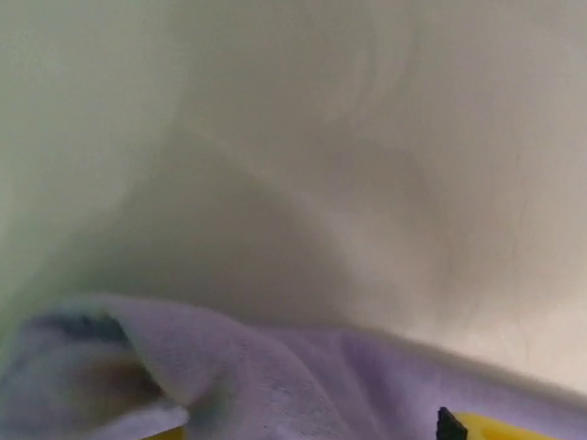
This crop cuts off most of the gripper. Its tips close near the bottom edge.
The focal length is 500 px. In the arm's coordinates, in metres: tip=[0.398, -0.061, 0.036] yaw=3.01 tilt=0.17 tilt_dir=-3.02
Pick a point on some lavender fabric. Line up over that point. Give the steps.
Lavender fabric: at (305, 412)
Going straight down, the gripper lands at: (341, 438)
Offset right in the picture: about -0.007 m
Offset up in the picture: about 0.011 m
Picture right, in the arm's axes = (cos(yaw), sin(yaw)) = (cos(3.01), sin(3.01)) = (-0.991, 0.131)
Picture up, in the arm's axes = (-sin(yaw), cos(yaw)) = (-0.131, -0.991)
Move = offset right * picture right + offset up * picture up = -0.007 * (-0.991, 0.131) + 0.011 * (-0.131, -0.991) = (0.005, -0.012) m
New position = tip + move = (0.398, -0.061) + (0.005, -0.012) = (0.403, -0.073) m
Distance to move = sqrt(0.005^2 + (-0.012)^2) = 0.013 m
Lined up before moving (within 0.02 m)? 0.013 < 0.02, so yes
